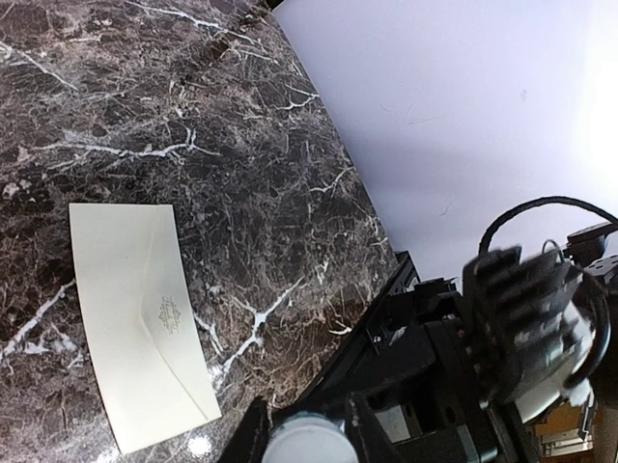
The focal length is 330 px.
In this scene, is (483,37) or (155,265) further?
(483,37)

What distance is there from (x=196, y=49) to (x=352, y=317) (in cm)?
48.1

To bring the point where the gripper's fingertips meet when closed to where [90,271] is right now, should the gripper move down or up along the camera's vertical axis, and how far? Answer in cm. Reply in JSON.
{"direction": "up", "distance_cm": 2.1}

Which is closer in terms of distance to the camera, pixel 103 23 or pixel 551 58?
pixel 103 23

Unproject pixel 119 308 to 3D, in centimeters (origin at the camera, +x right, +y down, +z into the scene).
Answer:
(-15.5, 6.4, 24.9)

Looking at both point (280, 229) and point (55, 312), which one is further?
point (280, 229)

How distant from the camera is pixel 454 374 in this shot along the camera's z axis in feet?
0.404

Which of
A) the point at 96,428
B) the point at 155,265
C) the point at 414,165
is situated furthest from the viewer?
the point at 414,165

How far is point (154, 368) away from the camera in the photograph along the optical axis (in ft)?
0.837

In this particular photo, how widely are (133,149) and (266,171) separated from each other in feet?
0.648

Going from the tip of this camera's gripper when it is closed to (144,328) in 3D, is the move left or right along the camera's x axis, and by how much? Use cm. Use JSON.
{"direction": "left", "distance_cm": 14.0}

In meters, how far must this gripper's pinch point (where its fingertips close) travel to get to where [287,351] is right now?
0.306

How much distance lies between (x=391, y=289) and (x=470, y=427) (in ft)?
1.731

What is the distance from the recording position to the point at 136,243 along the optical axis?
0.926 feet

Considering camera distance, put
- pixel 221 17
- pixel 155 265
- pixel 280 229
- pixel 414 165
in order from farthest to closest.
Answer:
1. pixel 414 165
2. pixel 221 17
3. pixel 280 229
4. pixel 155 265

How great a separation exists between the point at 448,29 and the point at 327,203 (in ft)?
1.498

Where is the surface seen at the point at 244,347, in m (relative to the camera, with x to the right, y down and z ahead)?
(-0.061, 0.124, 0.341)

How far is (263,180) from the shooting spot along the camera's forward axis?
451 millimetres

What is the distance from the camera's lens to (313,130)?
23.91 inches

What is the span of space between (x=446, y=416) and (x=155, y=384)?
0.775ft

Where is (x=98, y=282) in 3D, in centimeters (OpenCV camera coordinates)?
(-17.1, 4.2, 24.1)

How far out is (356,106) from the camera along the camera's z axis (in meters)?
0.719

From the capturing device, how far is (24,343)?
180 millimetres

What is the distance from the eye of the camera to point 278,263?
16.68 inches

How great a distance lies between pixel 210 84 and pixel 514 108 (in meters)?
0.570

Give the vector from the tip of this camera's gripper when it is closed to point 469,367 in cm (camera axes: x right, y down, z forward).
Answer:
(7.2, 0.5, 3.2)

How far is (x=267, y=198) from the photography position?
1.468 feet
